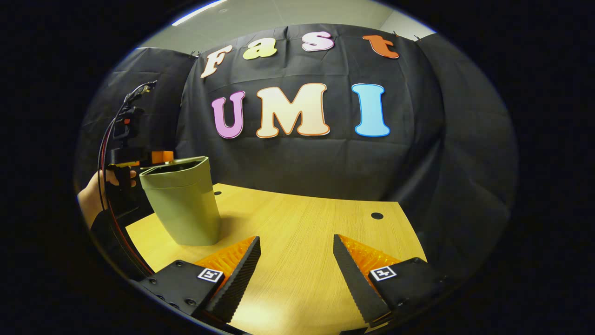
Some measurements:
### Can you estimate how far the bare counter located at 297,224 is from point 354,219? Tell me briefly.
approx 24.0 centimeters

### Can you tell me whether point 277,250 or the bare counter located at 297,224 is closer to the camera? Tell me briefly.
Point 277,250.

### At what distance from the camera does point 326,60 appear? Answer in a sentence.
I'd estimate 55.6 centimeters.

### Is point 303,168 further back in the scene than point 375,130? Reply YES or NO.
YES

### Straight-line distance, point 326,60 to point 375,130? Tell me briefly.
Looks like 49.3 centimeters.

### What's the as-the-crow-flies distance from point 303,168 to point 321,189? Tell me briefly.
Around 15.4 centimeters, point to point.

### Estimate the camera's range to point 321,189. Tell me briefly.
Looks like 76.0 centimeters.

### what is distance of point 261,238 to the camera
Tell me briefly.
46.5 centimeters, roughly.

